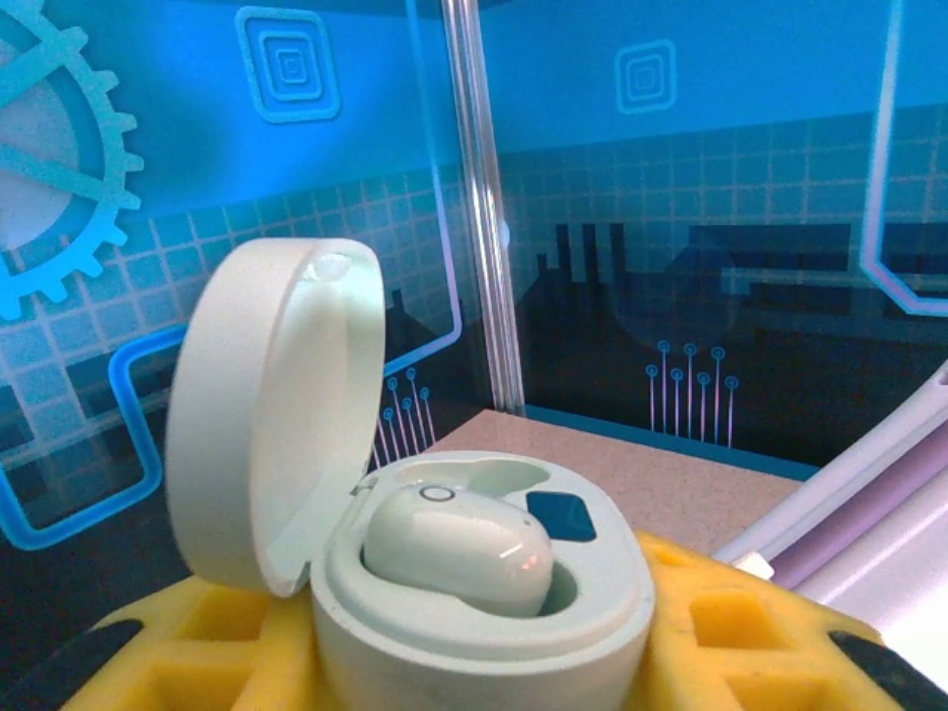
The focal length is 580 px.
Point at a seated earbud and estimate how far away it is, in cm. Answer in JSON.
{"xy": [471, 547], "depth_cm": 5.8}
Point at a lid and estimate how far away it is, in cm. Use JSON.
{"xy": [252, 348], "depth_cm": 4.7}
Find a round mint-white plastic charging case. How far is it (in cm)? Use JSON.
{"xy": [294, 529], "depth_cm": 6.9}
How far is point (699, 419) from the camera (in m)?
0.796
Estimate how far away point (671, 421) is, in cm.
82.7
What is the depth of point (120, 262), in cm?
53.4
